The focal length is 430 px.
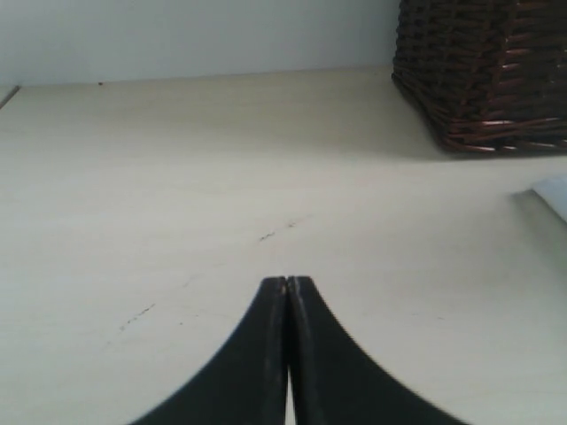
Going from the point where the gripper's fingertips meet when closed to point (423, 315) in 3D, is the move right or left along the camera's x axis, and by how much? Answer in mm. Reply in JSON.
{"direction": "right", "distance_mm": 99}

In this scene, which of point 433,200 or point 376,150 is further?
point 376,150

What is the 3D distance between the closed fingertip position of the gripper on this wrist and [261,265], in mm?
238

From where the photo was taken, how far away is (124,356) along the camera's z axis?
295 millimetres

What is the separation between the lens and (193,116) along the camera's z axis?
56.7cm

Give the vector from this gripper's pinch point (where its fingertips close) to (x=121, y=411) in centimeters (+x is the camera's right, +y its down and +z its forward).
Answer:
(-9.8, 10.0, 14.6)

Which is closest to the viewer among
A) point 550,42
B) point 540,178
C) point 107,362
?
point 107,362

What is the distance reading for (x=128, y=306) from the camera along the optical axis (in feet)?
1.074

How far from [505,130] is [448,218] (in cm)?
12.3

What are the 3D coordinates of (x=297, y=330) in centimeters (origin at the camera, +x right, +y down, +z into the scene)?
(0.3, 2.8, 8.8)

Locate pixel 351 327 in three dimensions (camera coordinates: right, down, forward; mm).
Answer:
(49, 94, 307)

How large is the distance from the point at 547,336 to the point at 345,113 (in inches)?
13.56

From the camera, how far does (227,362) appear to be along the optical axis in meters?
0.076

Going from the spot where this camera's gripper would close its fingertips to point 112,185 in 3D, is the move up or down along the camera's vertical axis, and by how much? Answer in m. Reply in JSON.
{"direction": "up", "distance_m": 0.039}

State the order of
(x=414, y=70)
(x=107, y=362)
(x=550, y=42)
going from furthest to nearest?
(x=414, y=70), (x=550, y=42), (x=107, y=362)

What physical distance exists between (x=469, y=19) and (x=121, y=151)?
0.387 meters

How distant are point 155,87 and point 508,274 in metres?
0.519

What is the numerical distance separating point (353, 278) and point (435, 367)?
0.086 metres

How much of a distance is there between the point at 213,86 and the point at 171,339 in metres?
0.424

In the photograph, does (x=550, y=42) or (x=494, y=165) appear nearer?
(x=550, y=42)

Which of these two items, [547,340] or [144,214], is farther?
[144,214]

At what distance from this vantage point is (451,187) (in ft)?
1.414

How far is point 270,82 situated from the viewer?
0.645m

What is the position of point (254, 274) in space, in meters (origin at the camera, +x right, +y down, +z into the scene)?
(-0.022, 0.065, 0.348)

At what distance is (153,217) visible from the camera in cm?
40.8

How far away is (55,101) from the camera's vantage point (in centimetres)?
61.2

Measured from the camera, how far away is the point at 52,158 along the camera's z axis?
49.5 centimetres
